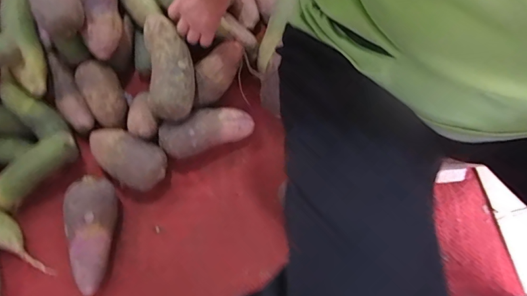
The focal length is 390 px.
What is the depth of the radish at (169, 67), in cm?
65.6
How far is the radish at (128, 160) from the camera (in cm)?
65.2
